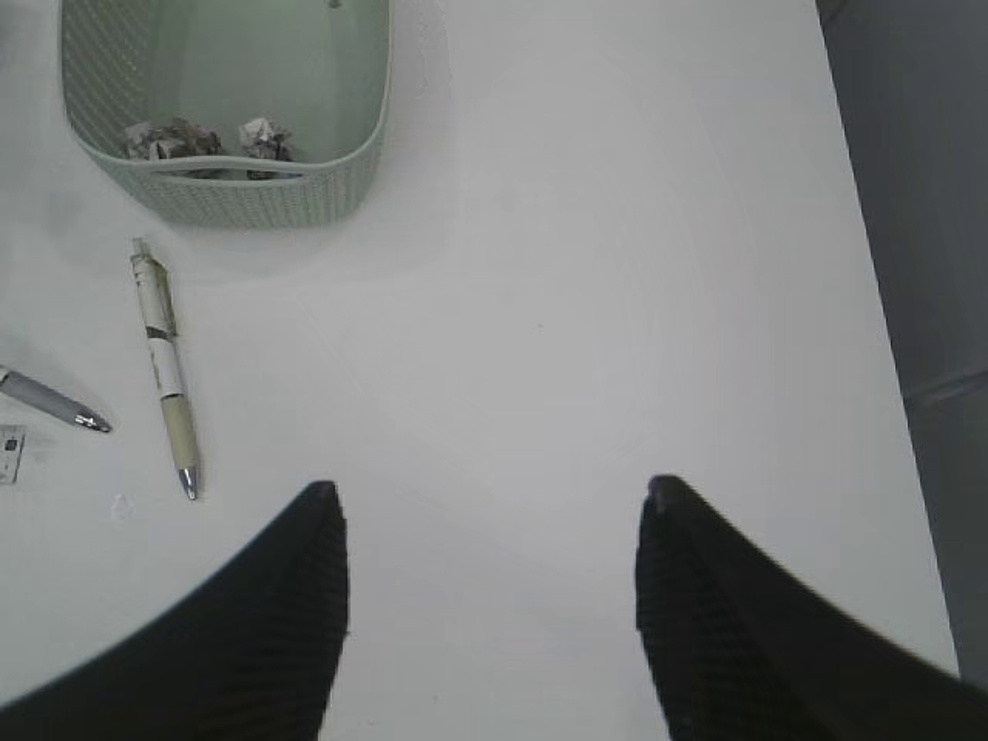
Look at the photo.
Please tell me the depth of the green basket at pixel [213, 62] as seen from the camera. 18.6 in.
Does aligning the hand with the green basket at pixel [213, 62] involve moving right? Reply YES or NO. NO.
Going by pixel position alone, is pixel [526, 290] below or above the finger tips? Above.
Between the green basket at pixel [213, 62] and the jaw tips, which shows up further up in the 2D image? The green basket at pixel [213, 62].
